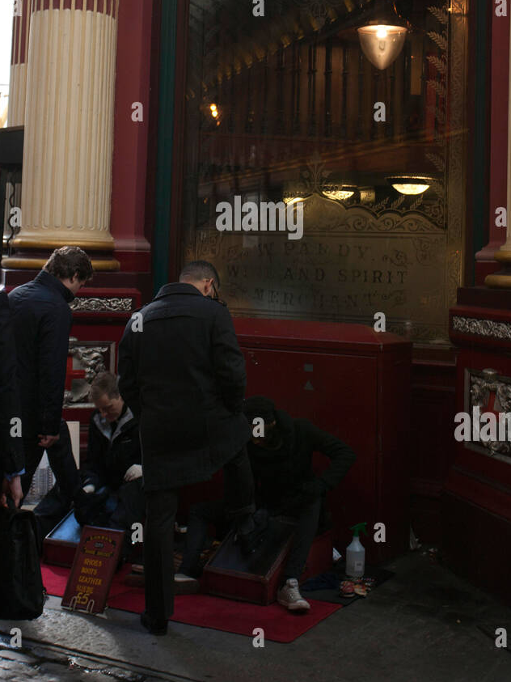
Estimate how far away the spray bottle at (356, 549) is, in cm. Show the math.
Edges: (355, 525), (355, 582)
Real span ≈ 32.4 cm
Span in pixels = 582 - 525 = 57 px
Focal length ≈ 1000 px
Depth = focal length × real span / span in pixels = 1000 × 32.4 / 57 = 568.4 cm
